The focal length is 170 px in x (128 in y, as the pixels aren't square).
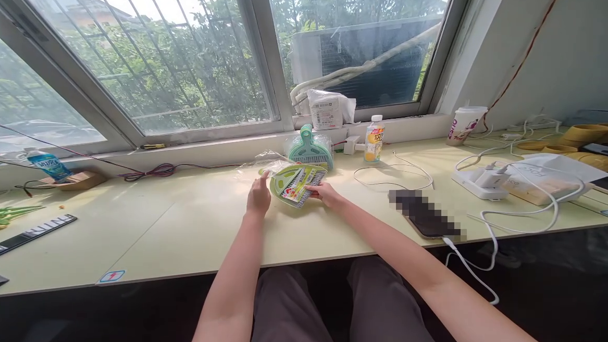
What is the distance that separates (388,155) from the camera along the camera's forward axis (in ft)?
2.301

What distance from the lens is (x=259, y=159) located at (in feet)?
1.817

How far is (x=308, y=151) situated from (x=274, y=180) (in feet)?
0.678

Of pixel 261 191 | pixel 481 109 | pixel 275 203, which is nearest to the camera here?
pixel 261 191

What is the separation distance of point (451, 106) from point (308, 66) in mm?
688

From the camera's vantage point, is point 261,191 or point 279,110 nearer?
point 261,191

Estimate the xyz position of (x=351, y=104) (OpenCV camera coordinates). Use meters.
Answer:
(0.183, -0.342, 0.657)

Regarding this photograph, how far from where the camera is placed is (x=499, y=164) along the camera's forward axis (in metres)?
0.404

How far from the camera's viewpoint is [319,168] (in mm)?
482

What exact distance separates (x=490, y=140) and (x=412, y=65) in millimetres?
546

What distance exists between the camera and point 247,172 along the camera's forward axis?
1.745ft

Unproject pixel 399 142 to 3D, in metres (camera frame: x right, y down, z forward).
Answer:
(0.479, -0.191, 0.848)

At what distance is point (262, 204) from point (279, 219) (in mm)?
70

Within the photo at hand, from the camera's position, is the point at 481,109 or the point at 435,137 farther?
the point at 435,137

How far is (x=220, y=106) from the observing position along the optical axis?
4.263ft

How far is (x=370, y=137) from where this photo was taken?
0.588 m

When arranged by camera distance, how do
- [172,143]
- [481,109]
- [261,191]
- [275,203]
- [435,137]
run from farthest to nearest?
[435,137] > [172,143] > [481,109] > [275,203] > [261,191]

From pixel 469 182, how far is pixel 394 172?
0.601 ft

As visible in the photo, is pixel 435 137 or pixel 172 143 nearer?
pixel 172 143

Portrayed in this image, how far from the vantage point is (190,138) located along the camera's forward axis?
78.2 centimetres

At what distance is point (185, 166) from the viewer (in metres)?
0.785

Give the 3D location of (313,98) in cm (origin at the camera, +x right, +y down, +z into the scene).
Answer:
(3.5, -37.8, 66.1)

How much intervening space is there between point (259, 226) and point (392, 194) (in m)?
0.355
